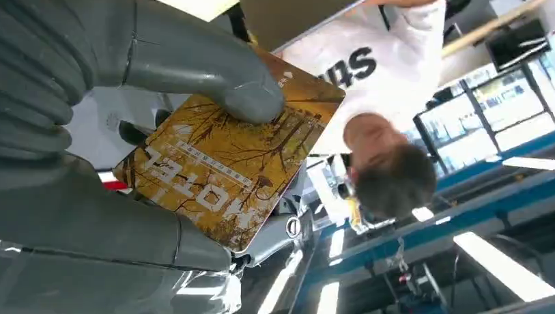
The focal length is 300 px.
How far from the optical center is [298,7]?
33.2 cm

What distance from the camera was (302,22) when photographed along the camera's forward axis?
324 mm

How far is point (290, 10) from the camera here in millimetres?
335

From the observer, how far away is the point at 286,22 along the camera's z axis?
13.06 inches

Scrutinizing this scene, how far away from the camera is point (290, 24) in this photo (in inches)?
12.98

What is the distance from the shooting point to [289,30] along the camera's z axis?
1.074 ft
